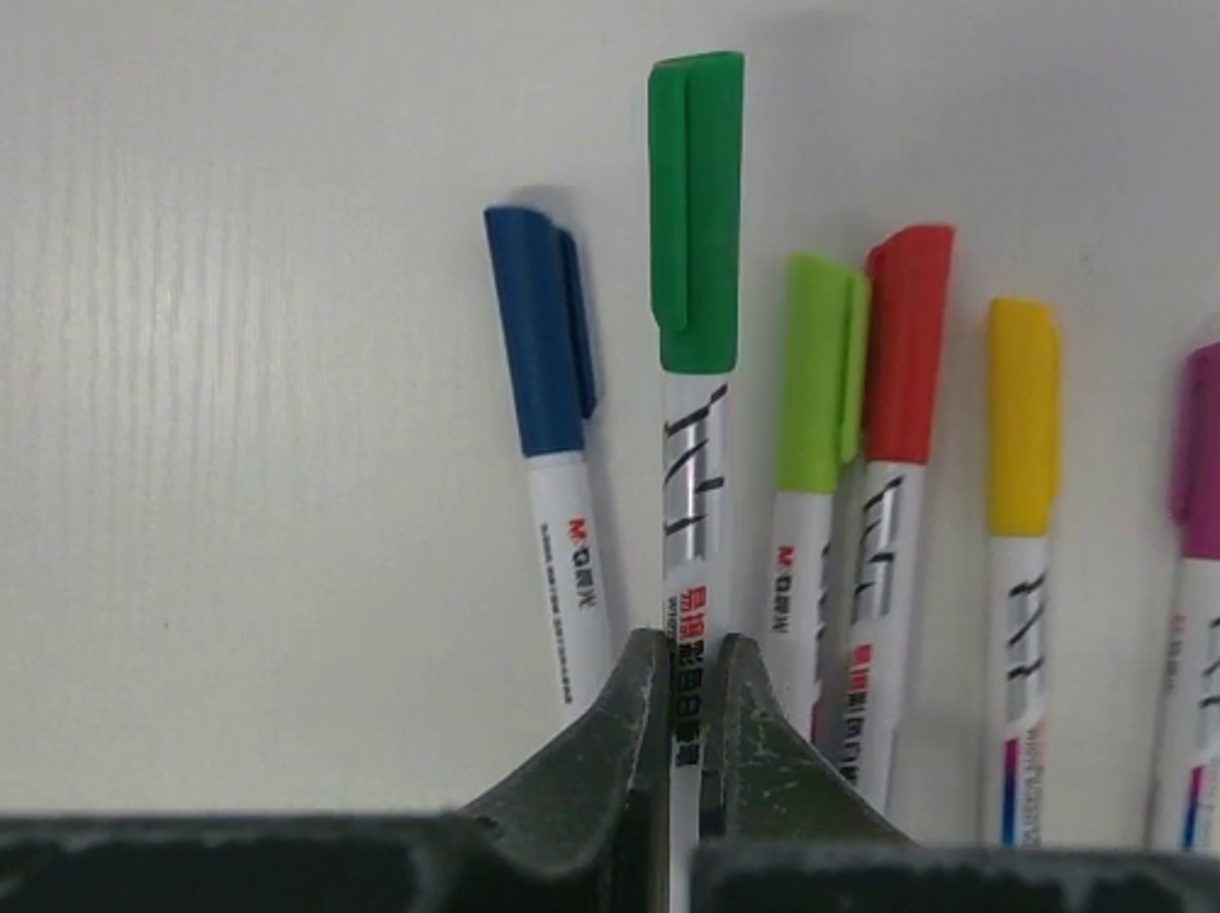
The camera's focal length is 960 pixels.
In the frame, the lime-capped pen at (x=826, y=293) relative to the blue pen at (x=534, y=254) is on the right.
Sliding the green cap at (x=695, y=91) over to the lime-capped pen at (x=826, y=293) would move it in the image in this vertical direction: down.
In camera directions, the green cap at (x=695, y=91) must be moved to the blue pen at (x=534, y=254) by 3 centimeters left, 1 centimeter down and 4 centimeters forward.
